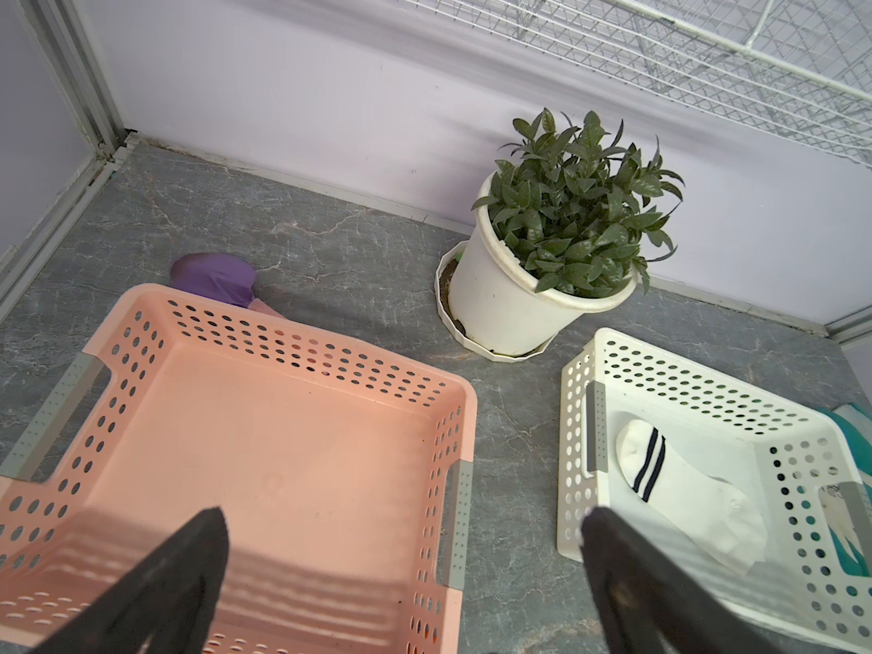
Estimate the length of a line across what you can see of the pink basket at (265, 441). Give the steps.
Actual size ≈ 30.4 cm
Opposite edges: (5, 458), (469, 495)
Size in the image = √((469 − 5)² + (495 − 458)²) = 465 px
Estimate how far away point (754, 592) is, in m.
0.378
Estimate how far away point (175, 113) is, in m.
0.467
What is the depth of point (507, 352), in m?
0.427
